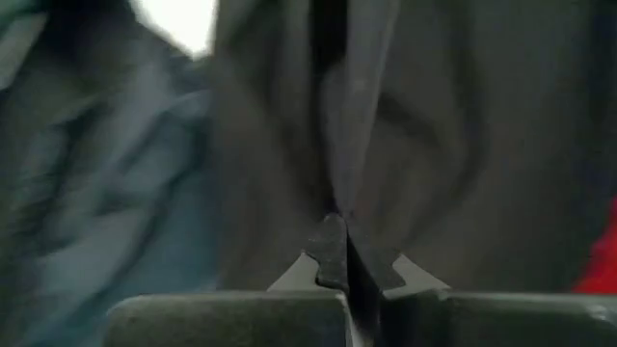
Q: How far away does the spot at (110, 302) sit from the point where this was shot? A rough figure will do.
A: approximately 19 centimeters
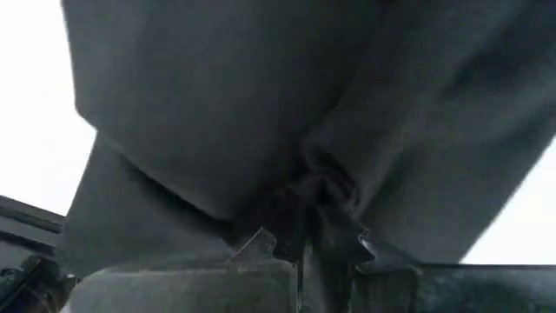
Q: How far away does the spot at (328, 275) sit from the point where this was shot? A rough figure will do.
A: approximately 8 centimeters
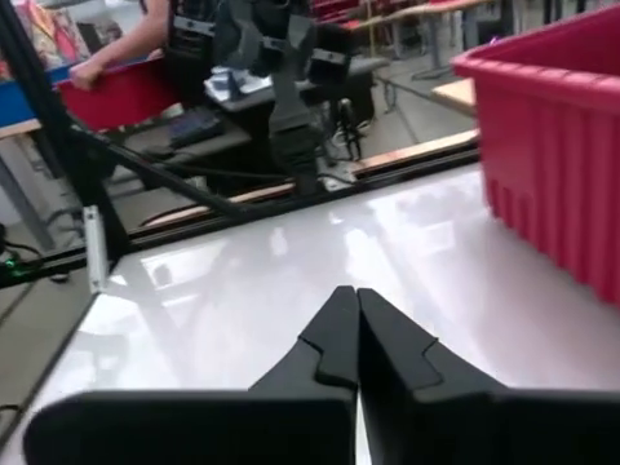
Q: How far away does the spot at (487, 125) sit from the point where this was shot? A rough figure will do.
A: approximately 49 centimeters
